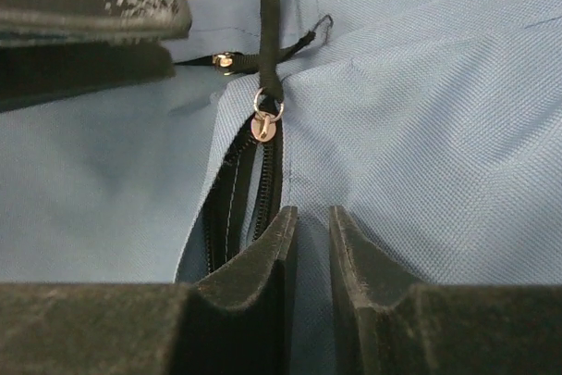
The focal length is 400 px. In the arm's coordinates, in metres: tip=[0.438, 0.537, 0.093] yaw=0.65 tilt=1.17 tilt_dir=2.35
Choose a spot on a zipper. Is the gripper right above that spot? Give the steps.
Zipper: pixel (241, 193)
Spot straight below the gripper: (312, 213)
Error right in the picture: about -0.026 m
Error up in the picture: about 0.007 m
Picture right, in the arm's axes = (cos(yaw), sin(yaw)) = (cos(0.65), sin(0.65)) = (0.796, 0.605)
Picture up, in the arm's axes = (-sin(yaw), cos(yaw)) = (-0.605, 0.796)
Move = error right * picture right + error up * picture up = -0.026 * (0.796, 0.605) + 0.007 * (-0.605, 0.796) = (-0.025, -0.010) m
Goal = tip + move = (0.438, 0.537) + (-0.025, -0.010) = (0.413, 0.527) m
Length of the move = sqrt((-0.025)^2 + (-0.010)^2) = 0.027 m
Lined up (within 0.02 m)? 0.027 >= 0.02, so no
